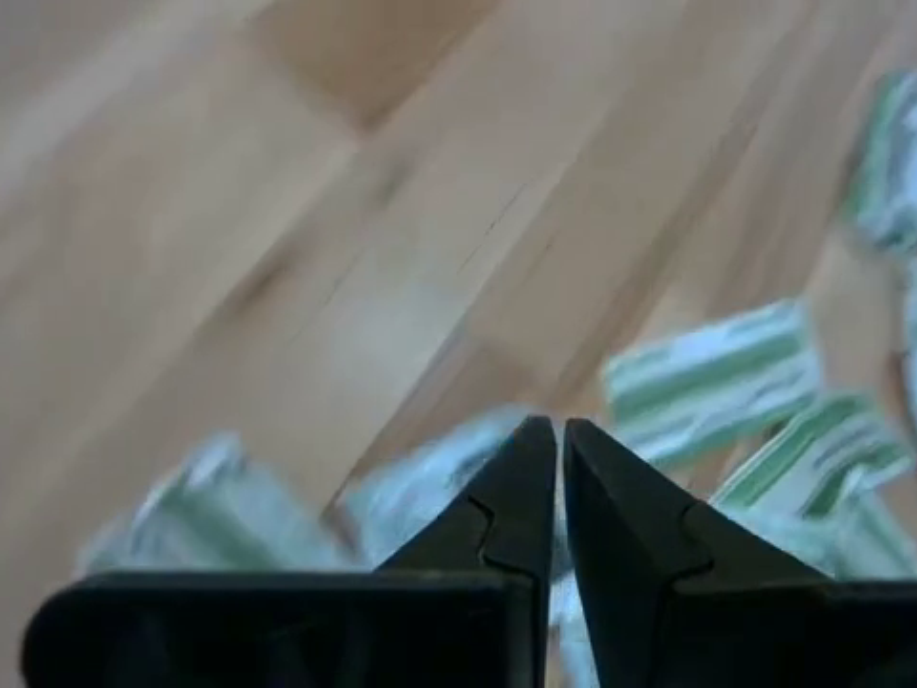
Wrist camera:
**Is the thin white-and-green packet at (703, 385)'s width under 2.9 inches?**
yes

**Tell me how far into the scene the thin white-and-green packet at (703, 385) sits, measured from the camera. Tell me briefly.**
Looks like 7.0 inches.

